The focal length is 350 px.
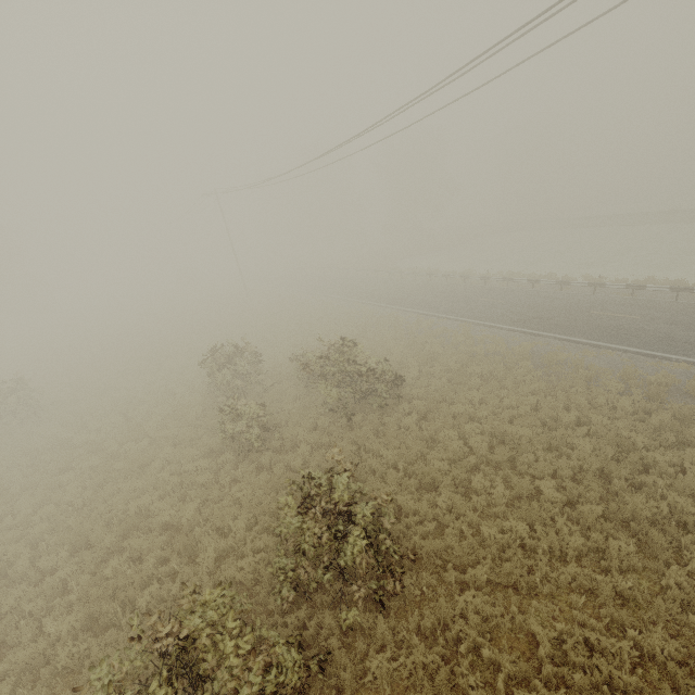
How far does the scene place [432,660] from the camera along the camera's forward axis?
664 cm

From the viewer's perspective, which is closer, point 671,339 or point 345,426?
point 345,426

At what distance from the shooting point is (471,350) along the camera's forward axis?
18016 millimetres

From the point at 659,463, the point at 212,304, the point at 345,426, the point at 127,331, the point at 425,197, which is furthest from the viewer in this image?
the point at 425,197

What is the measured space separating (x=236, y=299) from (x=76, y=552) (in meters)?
34.1

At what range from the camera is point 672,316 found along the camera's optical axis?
17.1m

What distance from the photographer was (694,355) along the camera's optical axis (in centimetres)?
1384

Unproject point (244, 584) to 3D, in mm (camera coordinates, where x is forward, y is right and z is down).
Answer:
(8719, -2575, 5953)

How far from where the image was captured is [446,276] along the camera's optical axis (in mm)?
31391

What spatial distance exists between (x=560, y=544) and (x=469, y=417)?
18.3 ft

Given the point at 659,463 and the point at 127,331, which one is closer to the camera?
the point at 659,463

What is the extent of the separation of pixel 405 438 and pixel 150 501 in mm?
8843

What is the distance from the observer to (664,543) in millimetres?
7320

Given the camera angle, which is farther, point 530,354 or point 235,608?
point 530,354

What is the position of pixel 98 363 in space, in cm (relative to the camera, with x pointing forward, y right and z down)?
(2731, -1959, 124)

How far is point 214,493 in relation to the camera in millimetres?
11461

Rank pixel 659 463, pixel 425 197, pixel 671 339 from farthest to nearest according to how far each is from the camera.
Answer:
pixel 425 197 → pixel 671 339 → pixel 659 463

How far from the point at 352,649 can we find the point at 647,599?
598cm

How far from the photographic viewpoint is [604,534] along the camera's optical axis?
26.4 ft

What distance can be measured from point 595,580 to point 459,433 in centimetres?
543

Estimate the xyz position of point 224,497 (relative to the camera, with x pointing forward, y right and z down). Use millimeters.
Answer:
(11680, -4143, 5055)
